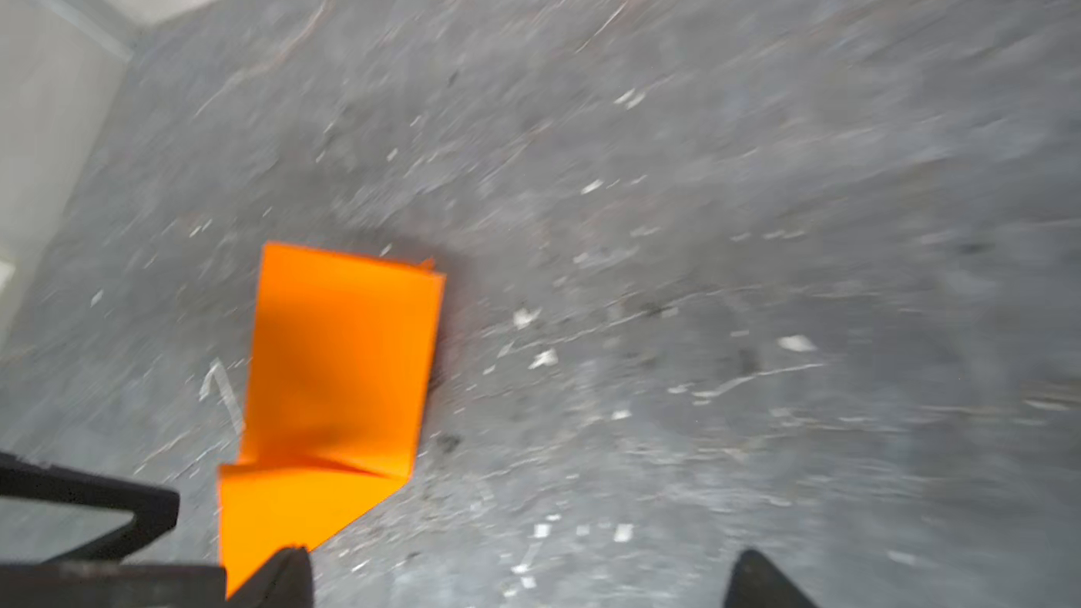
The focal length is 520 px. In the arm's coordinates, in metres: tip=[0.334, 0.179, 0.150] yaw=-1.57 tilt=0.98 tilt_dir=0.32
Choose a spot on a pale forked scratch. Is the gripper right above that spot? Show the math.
Pale forked scratch: pixel (215, 376)
Where the gripper would land: (662, 553)
Error right in the picture ≈ -0.295 m
Error up in the picture ≈ 0.101 m
Picture right, in the arm's axes = (cos(yaw), sin(yaw)) = (cos(-1.57), sin(-1.57)) = (0.001, -1.000)
Picture up, in the arm's axes = (-sin(yaw), cos(yaw)) = (1.000, 0.001)
Move = error right × picture right + error up × picture up = -0.295 × (0.001, -1.000) + 0.101 × (1.000, 0.001) = (0.101, 0.295) m
Goal = tip + move = (0.334, 0.179) + (0.101, 0.295) = (0.435, 0.474) m
Distance to move = √(0.101² + 0.295²) = 0.312 m
Lined up (within 0.02 m)? 0.312 ≥ 0.02, so no
